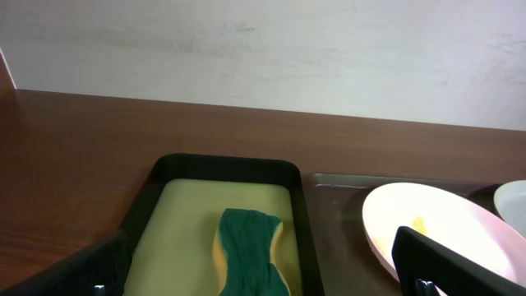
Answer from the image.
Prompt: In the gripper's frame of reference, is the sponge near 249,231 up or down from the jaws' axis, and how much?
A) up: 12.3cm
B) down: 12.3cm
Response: B

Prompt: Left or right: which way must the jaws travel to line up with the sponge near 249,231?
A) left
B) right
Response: A

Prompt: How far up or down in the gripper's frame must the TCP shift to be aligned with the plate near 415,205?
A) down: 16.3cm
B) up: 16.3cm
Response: A

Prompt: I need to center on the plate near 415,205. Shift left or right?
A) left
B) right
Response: B

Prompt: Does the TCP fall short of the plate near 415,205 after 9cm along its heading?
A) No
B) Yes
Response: B

